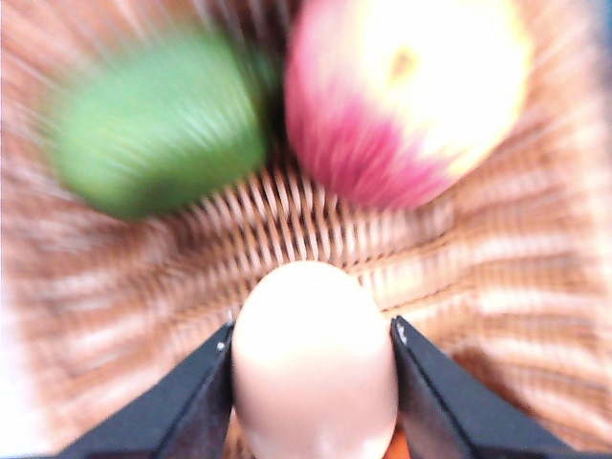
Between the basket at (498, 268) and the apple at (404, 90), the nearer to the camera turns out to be the apple.
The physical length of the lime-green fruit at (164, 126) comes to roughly 7.7 centimeters.
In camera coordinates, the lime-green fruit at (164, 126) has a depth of 13.5 centimeters.
